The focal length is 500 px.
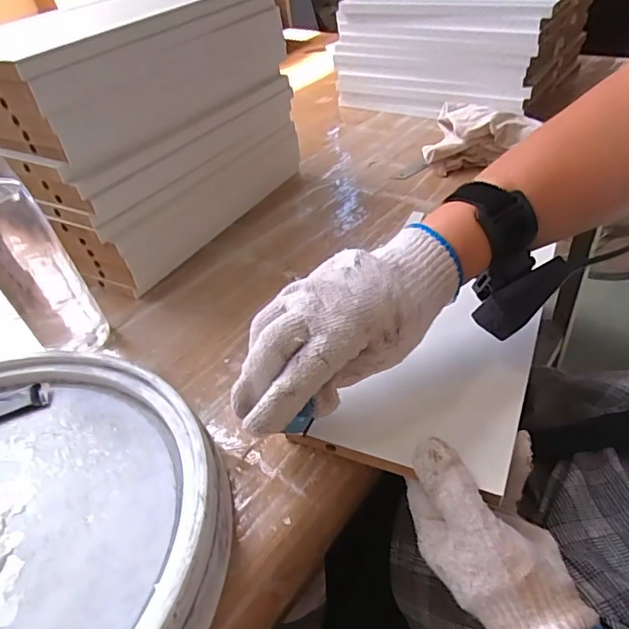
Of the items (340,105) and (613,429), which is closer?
(613,429)

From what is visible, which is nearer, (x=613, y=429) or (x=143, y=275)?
(x=613, y=429)

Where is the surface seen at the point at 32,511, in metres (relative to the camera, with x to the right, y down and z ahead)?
(-0.165, 0.117, 0.293)

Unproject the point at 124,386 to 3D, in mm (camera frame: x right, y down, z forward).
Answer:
(-133, 52, 358)

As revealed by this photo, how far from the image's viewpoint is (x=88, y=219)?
446 mm

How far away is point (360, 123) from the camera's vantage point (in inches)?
32.06

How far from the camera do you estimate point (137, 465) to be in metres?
0.308

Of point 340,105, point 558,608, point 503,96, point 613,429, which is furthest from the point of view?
point 340,105

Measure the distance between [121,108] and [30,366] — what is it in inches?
8.84

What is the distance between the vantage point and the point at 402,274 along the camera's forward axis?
29.8 centimetres

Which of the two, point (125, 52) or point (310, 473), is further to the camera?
point (125, 52)

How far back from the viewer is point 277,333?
0.912 ft

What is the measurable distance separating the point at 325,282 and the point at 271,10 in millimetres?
429

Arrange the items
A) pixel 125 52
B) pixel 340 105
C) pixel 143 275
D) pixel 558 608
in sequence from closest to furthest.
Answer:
pixel 558 608
pixel 125 52
pixel 143 275
pixel 340 105

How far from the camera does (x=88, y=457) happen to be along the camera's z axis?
32.0 cm

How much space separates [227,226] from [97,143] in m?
0.169

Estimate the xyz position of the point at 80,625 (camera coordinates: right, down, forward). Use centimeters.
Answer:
(-11.4, 15.2, 23.6)

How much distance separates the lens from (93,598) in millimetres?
246

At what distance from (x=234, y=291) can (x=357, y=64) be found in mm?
514

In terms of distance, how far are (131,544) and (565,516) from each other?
0.901 ft

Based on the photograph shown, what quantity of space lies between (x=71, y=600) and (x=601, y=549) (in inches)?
12.21

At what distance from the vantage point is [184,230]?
0.527 metres

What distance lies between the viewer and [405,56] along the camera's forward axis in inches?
30.35
